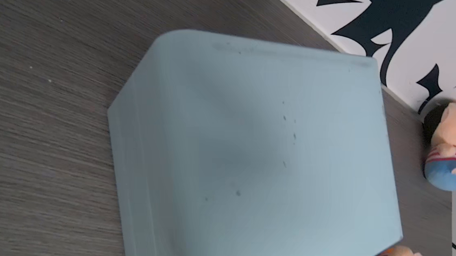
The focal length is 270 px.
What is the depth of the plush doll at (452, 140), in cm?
51.9
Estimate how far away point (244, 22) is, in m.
0.359
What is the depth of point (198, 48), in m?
0.121
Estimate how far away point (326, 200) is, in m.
0.158
